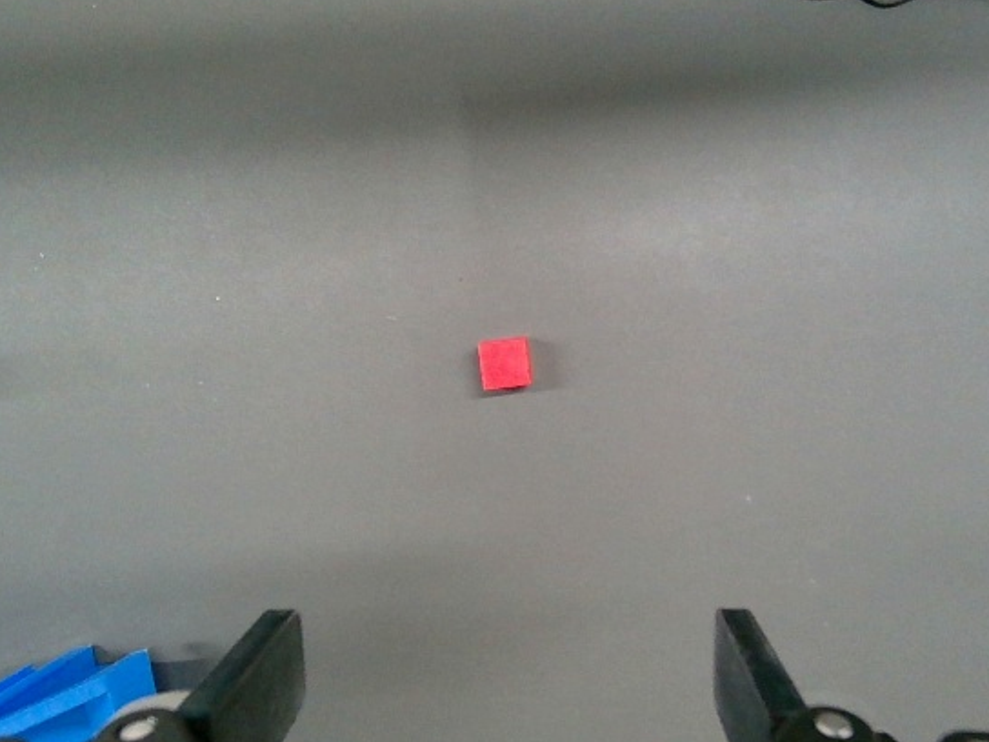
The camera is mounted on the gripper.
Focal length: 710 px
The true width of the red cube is 4 centimetres.
